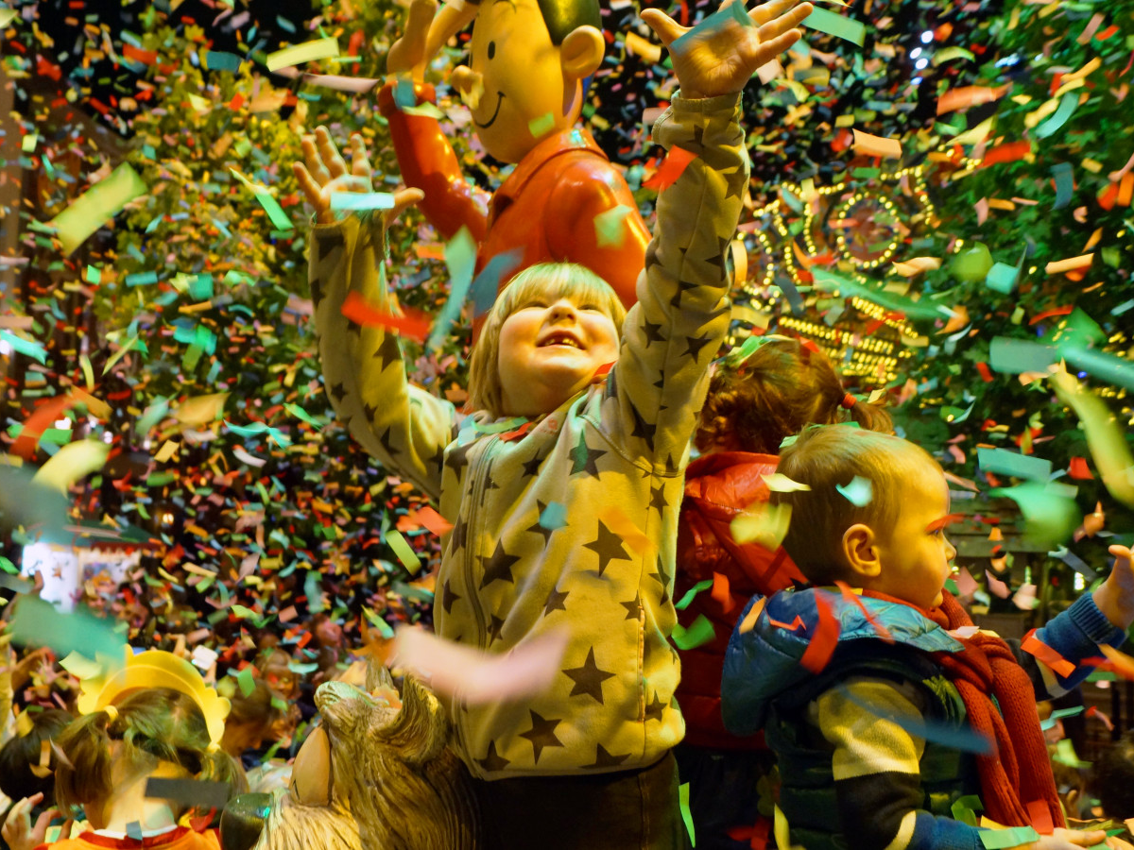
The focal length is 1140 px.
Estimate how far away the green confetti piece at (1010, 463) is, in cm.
233.0
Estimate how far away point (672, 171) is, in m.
1.705
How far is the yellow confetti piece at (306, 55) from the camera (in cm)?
274.0
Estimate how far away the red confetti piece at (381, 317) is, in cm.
226.4
